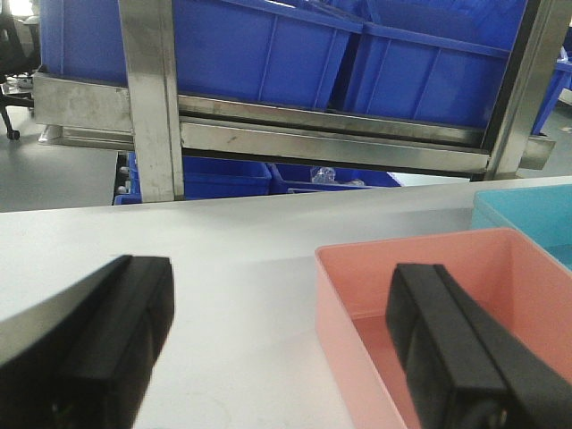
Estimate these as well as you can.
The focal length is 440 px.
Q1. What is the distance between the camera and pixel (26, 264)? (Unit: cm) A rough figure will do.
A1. 53

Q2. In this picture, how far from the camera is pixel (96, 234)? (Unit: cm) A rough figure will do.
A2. 61

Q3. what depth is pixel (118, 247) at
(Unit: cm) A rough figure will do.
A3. 58

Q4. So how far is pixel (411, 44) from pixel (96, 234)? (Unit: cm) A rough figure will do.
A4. 59

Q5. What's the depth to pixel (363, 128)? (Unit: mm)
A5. 754

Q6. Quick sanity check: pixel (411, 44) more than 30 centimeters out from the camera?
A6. yes

